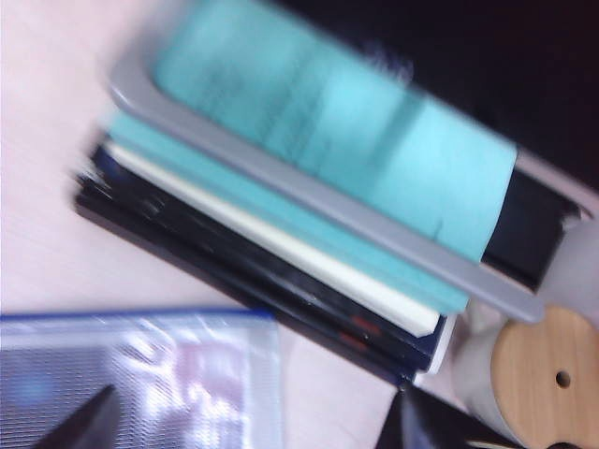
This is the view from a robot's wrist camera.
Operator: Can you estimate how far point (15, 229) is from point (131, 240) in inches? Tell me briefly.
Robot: About 3.2 inches.
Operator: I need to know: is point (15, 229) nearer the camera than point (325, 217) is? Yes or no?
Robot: No
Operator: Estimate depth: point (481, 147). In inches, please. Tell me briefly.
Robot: It's about 12.4 inches away.
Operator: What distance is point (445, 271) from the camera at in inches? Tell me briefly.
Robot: Roughly 11.0 inches.
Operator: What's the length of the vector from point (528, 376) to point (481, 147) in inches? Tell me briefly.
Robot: It's about 6.6 inches.
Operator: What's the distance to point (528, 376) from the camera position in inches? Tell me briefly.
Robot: 11.8 inches or so.
